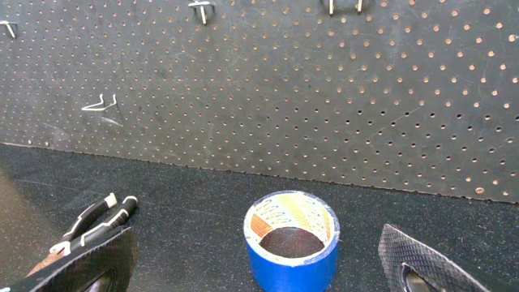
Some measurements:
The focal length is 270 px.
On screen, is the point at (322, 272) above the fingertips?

No.

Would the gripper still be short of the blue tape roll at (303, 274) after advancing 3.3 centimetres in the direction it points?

Yes.

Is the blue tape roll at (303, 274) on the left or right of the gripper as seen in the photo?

Right.

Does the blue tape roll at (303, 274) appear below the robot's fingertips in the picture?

Yes.

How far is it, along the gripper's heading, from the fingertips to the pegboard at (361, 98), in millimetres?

235 millimetres.

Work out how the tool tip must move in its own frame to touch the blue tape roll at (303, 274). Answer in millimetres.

Right: 36 millimetres, down: 119 millimetres, forward: 69 millimetres.

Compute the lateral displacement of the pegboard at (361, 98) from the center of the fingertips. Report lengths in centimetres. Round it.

Right: 12 centimetres.

